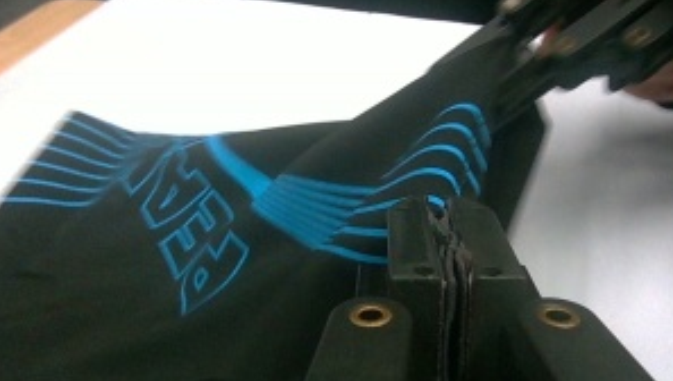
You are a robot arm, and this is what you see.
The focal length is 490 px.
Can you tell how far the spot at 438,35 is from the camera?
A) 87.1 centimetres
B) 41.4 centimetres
B)
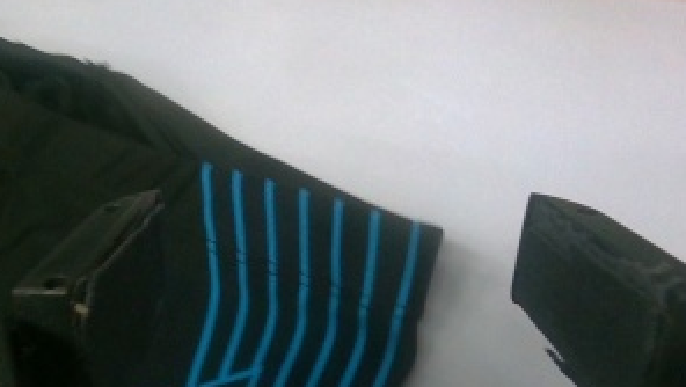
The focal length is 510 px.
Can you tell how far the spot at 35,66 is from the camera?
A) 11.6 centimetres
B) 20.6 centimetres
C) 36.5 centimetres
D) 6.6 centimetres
B)
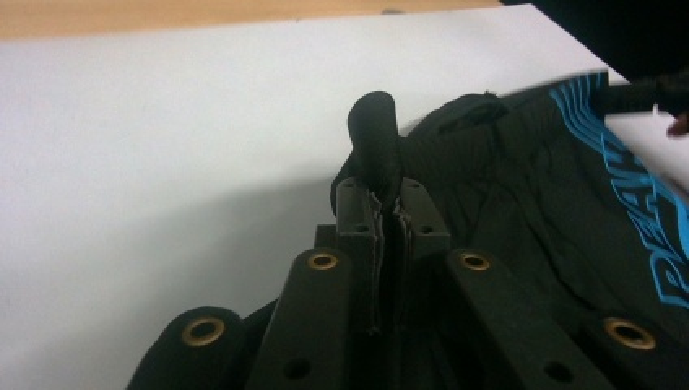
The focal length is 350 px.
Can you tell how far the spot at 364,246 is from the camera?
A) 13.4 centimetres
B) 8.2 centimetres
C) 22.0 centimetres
B)
